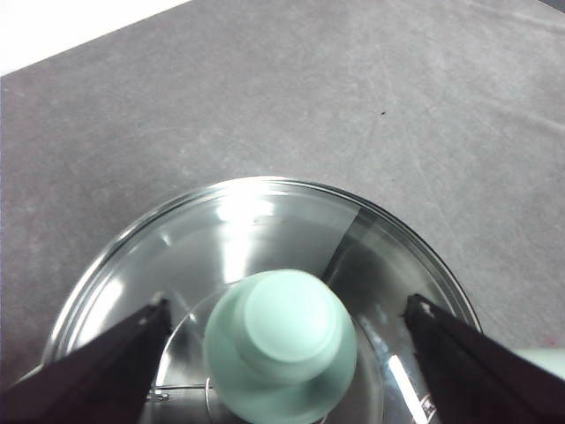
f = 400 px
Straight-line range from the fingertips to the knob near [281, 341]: 1.6 cm.
